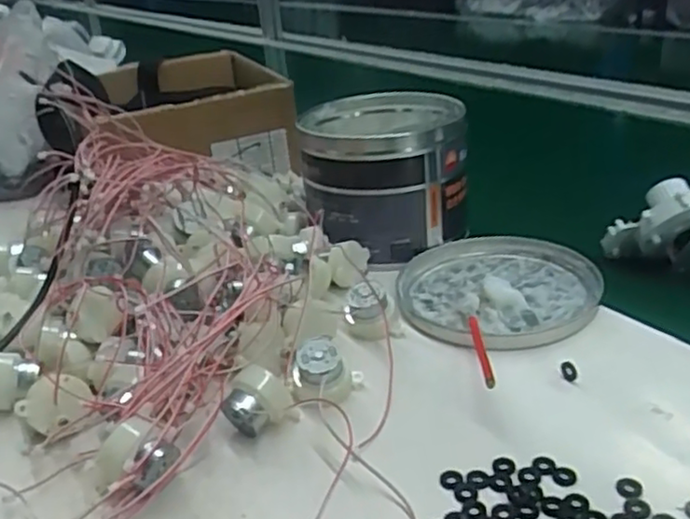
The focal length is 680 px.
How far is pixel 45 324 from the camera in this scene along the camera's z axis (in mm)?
405

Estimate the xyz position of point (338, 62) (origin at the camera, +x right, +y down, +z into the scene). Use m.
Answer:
(-0.015, -0.434, 1.492)

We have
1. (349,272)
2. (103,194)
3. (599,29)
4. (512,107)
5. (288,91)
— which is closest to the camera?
(103,194)

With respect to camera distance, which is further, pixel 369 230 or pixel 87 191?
pixel 369 230

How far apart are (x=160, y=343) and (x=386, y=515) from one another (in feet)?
0.501

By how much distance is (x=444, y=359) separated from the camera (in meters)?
0.398

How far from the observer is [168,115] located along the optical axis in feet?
1.982

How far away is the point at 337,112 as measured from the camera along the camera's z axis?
0.559 metres

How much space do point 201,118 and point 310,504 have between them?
416 mm

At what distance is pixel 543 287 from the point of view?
0.457 metres

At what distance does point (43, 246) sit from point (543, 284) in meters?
0.371

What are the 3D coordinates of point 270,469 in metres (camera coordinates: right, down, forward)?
(-0.036, 0.102, 0.330)

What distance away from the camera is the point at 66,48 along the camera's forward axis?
77.8 centimetres

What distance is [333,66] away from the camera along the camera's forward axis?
150.0 centimetres

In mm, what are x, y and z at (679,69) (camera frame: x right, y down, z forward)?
(681, -387, 1381)

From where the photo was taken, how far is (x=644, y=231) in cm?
45.1

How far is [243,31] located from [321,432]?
6.147 feet

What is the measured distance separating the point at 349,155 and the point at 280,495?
24.5cm

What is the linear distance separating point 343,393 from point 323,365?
0.82 inches

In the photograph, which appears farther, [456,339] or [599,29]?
[599,29]

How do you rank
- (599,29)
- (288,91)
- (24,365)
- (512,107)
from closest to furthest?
(24,365)
(288,91)
(512,107)
(599,29)

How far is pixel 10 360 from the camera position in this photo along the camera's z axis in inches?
15.09

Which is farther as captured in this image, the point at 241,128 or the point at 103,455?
the point at 241,128
